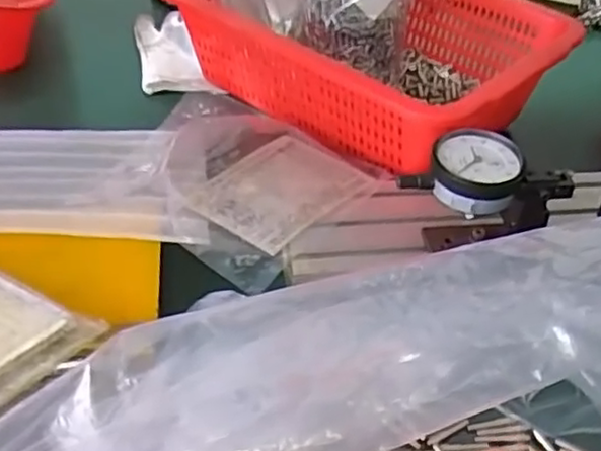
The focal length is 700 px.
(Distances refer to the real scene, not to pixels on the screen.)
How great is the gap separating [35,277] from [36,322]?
0.045 m

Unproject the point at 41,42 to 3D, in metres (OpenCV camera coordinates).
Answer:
(-0.241, -0.171, 0.677)

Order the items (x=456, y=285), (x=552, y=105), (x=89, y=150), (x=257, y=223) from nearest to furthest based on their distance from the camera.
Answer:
(x=456, y=285) < (x=257, y=223) < (x=89, y=150) < (x=552, y=105)

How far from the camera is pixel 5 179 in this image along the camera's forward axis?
50.1cm

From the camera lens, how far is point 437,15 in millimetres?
645

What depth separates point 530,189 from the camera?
0.403m

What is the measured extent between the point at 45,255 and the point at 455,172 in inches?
9.69

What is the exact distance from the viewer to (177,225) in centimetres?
45.8

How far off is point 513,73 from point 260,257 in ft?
0.710

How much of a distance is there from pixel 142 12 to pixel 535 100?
1.477 feet

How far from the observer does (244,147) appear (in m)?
0.526

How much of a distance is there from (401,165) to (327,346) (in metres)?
0.264

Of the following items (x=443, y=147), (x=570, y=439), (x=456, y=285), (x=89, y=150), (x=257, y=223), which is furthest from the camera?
(x=89, y=150)

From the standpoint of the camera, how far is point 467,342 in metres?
0.260

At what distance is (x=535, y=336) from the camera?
0.826 feet

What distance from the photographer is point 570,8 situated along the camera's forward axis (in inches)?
31.34

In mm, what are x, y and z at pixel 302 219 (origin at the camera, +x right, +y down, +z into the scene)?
(2, -4, 459)

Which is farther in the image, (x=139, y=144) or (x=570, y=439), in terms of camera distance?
(x=139, y=144)

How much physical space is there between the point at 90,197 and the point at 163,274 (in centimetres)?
8.9

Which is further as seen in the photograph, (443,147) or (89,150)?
(89,150)

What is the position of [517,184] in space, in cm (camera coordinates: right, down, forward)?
(12.6, -2.4, 39.9)

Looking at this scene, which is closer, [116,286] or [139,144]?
[116,286]

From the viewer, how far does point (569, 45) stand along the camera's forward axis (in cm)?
53.4
